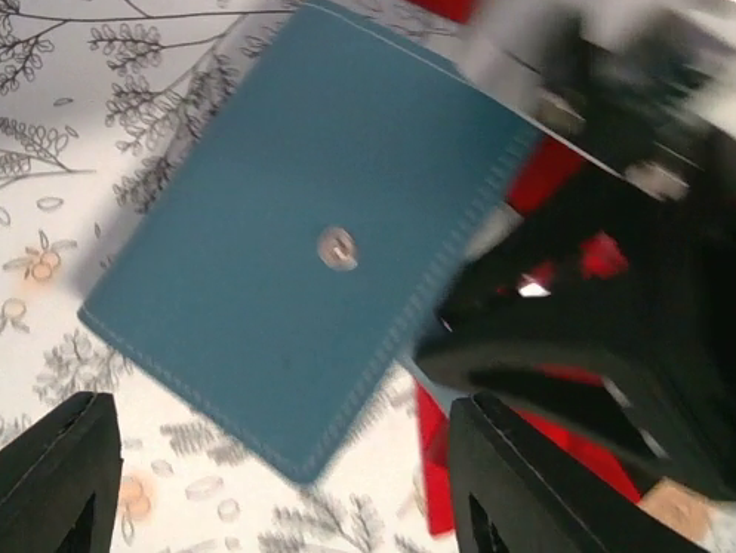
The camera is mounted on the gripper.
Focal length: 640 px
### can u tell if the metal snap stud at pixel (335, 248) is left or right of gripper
right

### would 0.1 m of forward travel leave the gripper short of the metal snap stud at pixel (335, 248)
no

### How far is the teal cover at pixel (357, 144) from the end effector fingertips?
0.079 m

